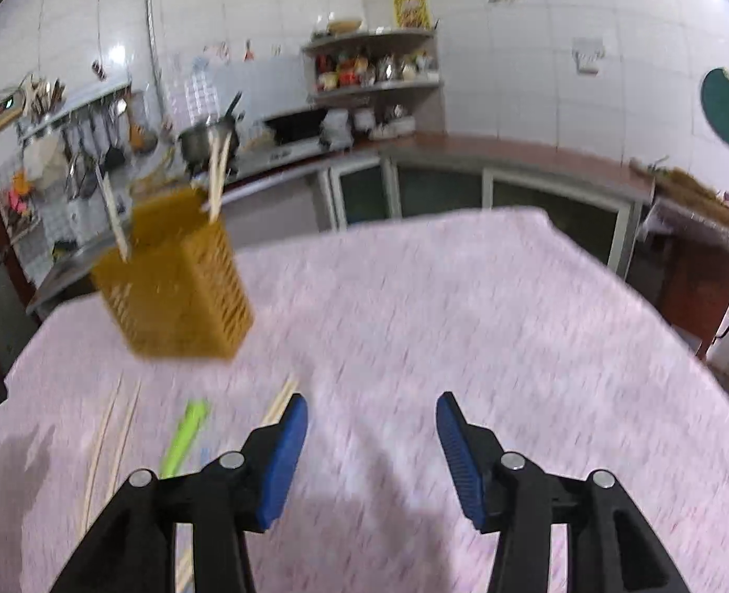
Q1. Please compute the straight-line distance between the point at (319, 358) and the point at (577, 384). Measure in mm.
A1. They're about 231 mm apart.

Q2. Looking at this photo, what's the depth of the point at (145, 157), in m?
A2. 1.141 m or so.

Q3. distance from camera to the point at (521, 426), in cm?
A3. Roughly 20.1 cm.

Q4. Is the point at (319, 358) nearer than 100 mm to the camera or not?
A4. no

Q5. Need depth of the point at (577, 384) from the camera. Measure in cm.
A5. Approximately 21.8 cm.

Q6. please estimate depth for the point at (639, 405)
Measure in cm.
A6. It's 18.2 cm away.

